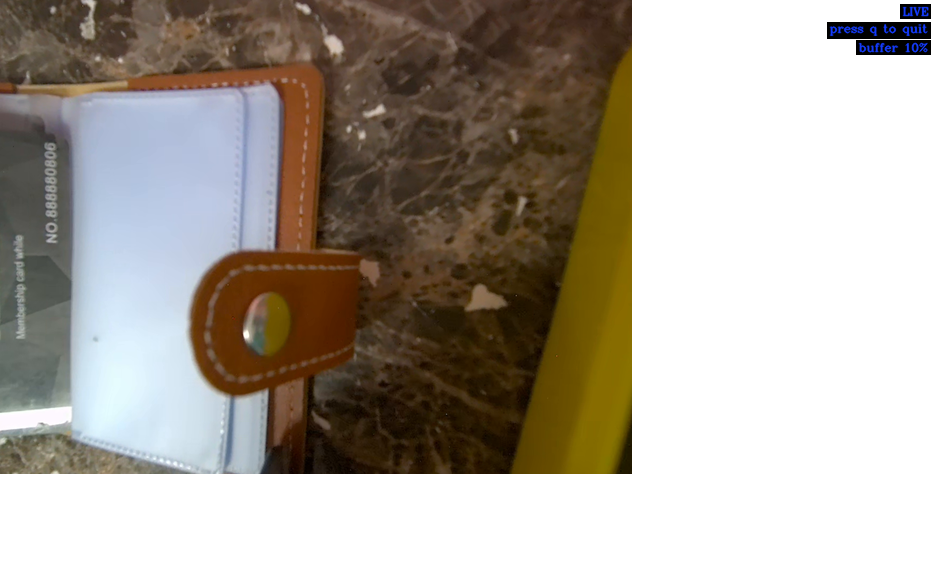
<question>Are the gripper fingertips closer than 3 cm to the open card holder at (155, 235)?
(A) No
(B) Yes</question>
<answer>A</answer>
